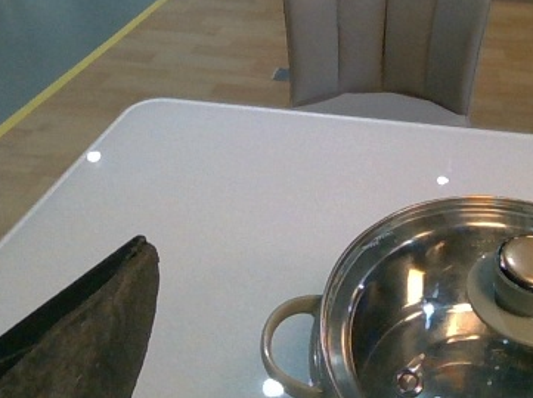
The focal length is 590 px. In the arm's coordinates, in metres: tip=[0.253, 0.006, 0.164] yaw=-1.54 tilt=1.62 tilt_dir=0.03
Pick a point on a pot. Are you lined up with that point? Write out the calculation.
Pot: at (315, 386)
Spot straight below the gripper: below the image
Error right in the image ≈ -0.017 m
Error up in the image ≈ 0.155 m
Image right, in the arm's axes = (cos(yaw), sin(yaw)) = (cos(-1.54), sin(-1.54)) = (0.031, -1.000)
Image up, in the arm's axes = (-sin(yaw), cos(yaw)) = (1.000, 0.031)
Move = error right × image right + error up × image up = -0.017 × (0.031, -1.000) + 0.155 × (1.000, 0.031) = (0.154, 0.022) m
Goal = tip + move = (0.253, 0.006) + (0.154, 0.022) = (0.407, 0.028) m
Length of the move = √(0.154² + 0.022²) = 0.156 m
Lined up (within 0.02 m)? 0.156 ≥ 0.02, so no
